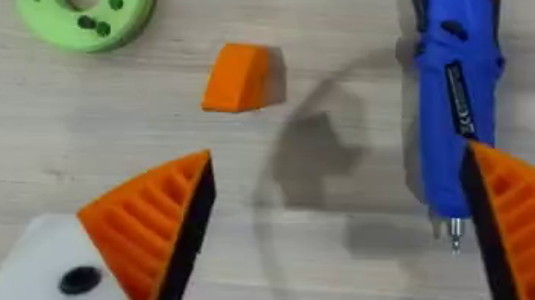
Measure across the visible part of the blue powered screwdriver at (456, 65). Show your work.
Real size ≈ 5.2 cm
Edges: (417, 67), (503, 63)
Apparent size = √((503 - 417)² + (67 - 63)²) = 86 px
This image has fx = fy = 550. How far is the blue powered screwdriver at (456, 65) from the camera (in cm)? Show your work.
Distance from the camera = focal length · real size / apparent size = 550 · 5.2 / 86 = 33.3 cm
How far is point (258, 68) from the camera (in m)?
0.338
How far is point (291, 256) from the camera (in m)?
0.384
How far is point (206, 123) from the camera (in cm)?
38.0
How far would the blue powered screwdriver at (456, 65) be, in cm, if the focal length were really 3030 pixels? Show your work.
Distance from the camera = focal length · real size / apparent size = 3030 · 5.2 / 86 = 183.2 cm
